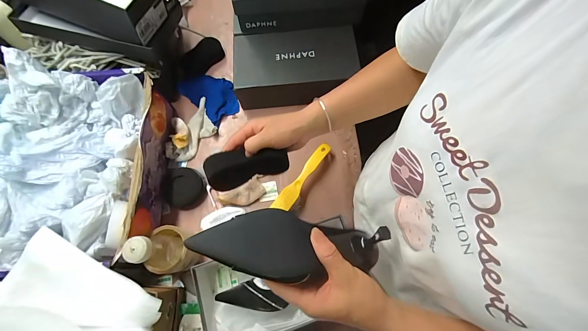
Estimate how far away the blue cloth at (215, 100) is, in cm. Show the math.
Endpoints: (178, 83), (239, 111)
Actual span ≈ 17.4 cm
Span in pixels = √((239 − 178)² + (111 − 83)²) = 67 px
Focal length ≈ 280 px
Distance from the camera = focal length × actual span / span in pixels = 280 × 17.4 / 67 = 72.7 cm
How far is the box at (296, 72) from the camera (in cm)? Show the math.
Endpoints: (233, 76), (360, 64)
Actual span ≈ 31.7 cm
Span in pixels = √((360 − 233)² + (76 − 64)²) = 128 px
Distance from the camera = focal length × actual span / span in pixels = 280 × 31.7 / 128 = 69.3 cm
